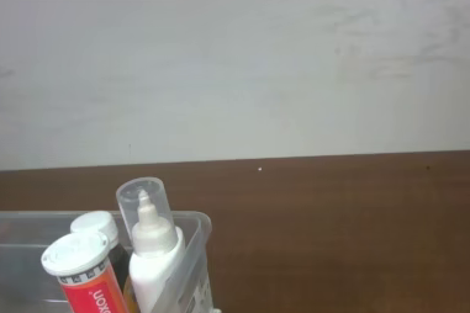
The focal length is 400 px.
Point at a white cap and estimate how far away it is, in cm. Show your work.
Pixel: (95, 221)
Edges: (78, 218), (118, 230)
Size in the image = sqrt((118 - 78)^2 + (230 - 218)^2) = 42 px
True size: about 2.9 cm
Distance = focal length * true size / size in the image = 400 * 2.9 / 42 = 27.6 cm
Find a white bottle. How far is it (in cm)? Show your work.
Pixel: (158, 237)
Edges: (134, 250), (184, 245)
Size in the image = sqrt((184 - 134)^2 + (250 - 245)^2) = 50 px
True size: about 3.4 cm
Distance = focal length * true size / size in the image = 400 * 3.4 / 50 = 27.2 cm
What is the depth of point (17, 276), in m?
0.379
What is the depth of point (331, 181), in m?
0.547
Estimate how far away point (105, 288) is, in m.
0.222
